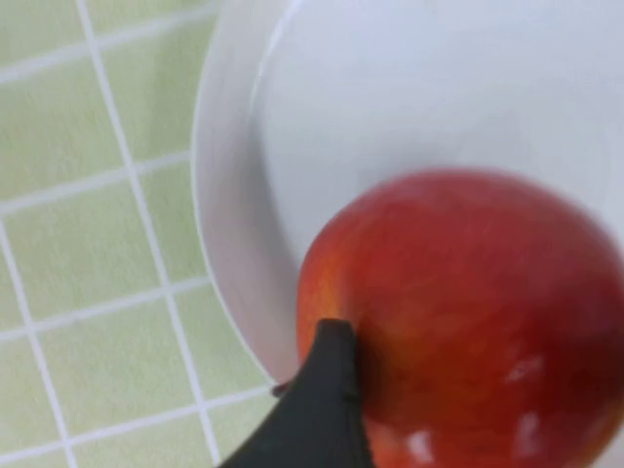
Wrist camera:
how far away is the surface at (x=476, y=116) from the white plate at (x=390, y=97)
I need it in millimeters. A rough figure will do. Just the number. 28
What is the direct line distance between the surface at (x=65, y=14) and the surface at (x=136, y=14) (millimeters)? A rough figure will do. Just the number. 24
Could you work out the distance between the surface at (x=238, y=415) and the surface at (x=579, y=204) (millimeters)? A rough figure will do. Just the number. 131
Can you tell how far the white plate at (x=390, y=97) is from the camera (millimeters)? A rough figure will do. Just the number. 191
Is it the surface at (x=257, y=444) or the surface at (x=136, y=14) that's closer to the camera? surface at (x=257, y=444)
